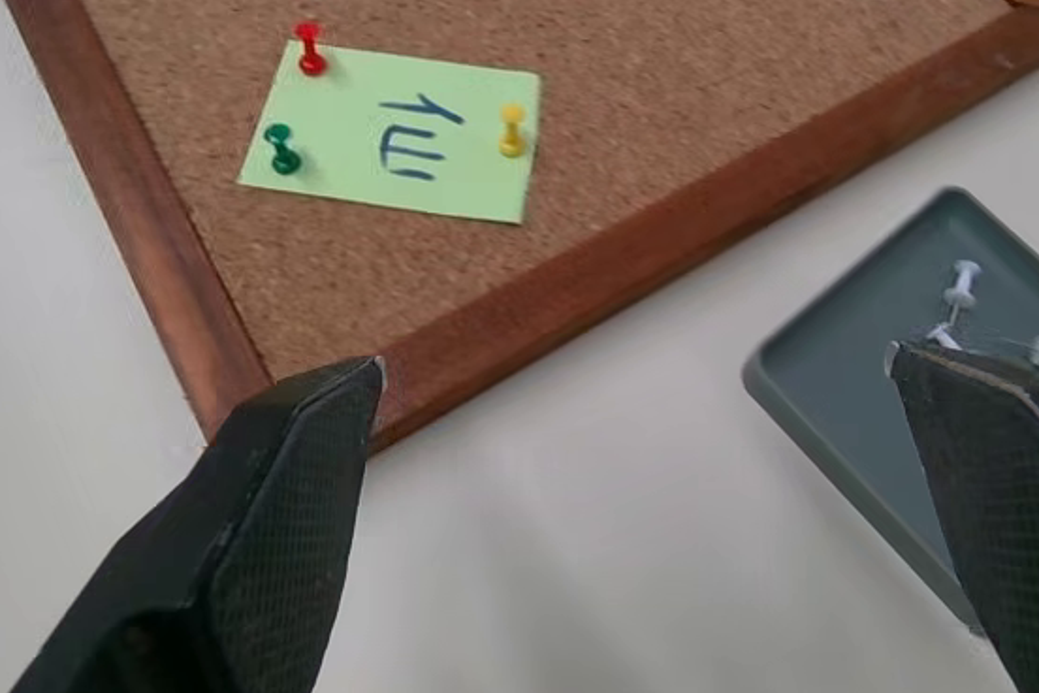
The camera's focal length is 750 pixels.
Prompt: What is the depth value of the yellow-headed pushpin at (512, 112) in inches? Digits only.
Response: 7.8

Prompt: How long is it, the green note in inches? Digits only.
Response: 3.0

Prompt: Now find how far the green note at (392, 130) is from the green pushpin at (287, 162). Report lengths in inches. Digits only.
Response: 1.2

